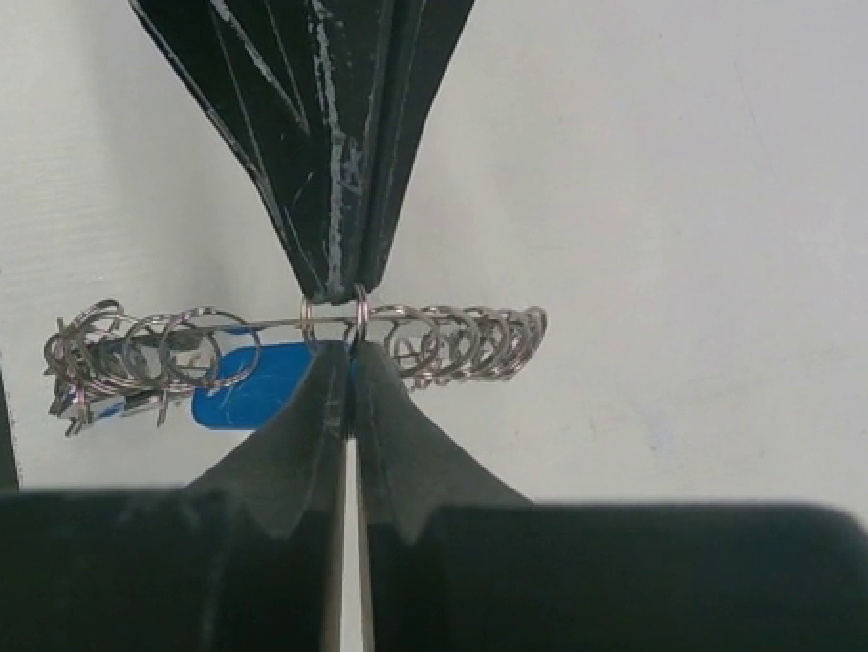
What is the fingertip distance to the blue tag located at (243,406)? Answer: 3.5 cm in a straight line.
